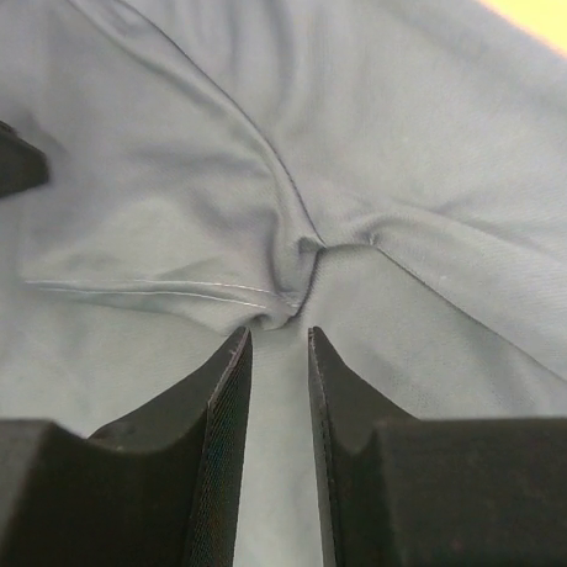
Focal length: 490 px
Is the gripper pointing at the grey cloth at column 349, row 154 tightly enough, meaning within 2 inches?
[A] No
[B] Yes
B
how far is the grey cloth in front of gripper along the direction its pointing
[A] 1.5 inches
[B] 3.3 inches
B
